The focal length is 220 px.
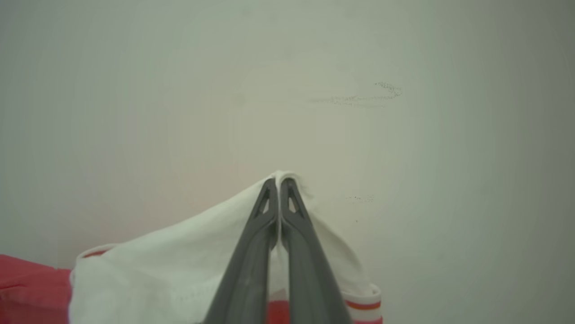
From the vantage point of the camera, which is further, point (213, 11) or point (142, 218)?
point (142, 218)

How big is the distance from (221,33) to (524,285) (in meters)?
0.455

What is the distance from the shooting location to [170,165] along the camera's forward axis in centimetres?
28.1

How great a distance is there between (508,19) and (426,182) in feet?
0.662

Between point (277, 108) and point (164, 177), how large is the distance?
0.557ft

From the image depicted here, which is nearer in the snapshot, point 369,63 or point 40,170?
point 369,63

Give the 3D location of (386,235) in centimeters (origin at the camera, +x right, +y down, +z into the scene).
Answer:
(11.2, 6.5, 25.1)

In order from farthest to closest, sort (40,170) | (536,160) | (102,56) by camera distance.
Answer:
(40,170)
(102,56)
(536,160)

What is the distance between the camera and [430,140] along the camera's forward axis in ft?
0.800

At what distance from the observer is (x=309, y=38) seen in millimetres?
250

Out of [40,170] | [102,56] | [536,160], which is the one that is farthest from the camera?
[40,170]

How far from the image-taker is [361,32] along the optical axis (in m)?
0.246

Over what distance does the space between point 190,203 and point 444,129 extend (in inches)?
12.25

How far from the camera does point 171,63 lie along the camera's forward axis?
0.876 ft

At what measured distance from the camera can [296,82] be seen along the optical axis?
25.5cm

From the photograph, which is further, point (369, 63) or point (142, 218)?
point (142, 218)

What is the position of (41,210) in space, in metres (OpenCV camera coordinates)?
(-0.365, 0.047, 0.310)

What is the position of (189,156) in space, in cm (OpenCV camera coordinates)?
(-12.4, -2.8, 27.7)

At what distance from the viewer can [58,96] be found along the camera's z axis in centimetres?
28.0

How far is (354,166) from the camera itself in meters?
0.252

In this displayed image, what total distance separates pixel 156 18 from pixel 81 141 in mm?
188

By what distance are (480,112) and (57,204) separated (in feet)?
1.839

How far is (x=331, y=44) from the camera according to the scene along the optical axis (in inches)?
9.80
